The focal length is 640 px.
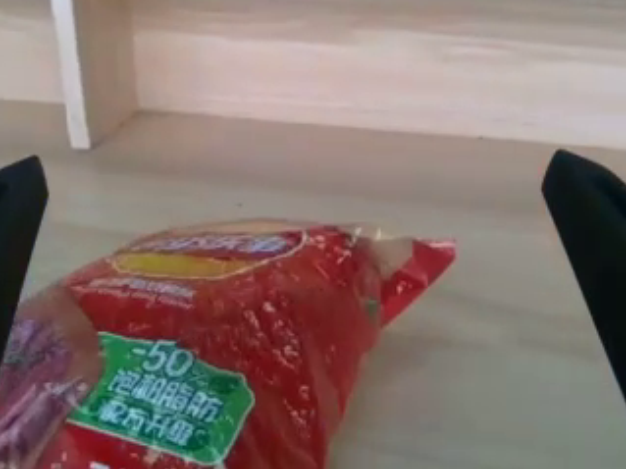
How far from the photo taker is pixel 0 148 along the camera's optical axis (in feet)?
1.690

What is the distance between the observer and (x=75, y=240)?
393 mm

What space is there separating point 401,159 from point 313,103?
0.354 feet

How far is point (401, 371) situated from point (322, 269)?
8.4 centimetres

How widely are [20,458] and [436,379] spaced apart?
7.50 inches

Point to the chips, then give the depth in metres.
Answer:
(208,379), 0.192 metres

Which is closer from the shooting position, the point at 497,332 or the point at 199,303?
the point at 199,303

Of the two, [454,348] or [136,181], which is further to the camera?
[136,181]

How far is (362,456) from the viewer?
0.872 feet

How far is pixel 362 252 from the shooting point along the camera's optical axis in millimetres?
276

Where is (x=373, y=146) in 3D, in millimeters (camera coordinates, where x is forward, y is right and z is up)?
(529, 49, 73)

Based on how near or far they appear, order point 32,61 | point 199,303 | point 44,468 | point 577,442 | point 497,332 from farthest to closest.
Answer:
1. point 32,61
2. point 497,332
3. point 577,442
4. point 199,303
5. point 44,468

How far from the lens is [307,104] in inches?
22.31

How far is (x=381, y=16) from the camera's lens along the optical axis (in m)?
0.517

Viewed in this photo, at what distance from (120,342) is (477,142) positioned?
40.2 cm

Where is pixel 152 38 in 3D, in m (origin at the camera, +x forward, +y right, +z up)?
(0.565, -0.148, 0.180)

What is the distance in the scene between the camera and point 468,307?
35.2 centimetres

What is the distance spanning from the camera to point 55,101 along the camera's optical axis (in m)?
0.609
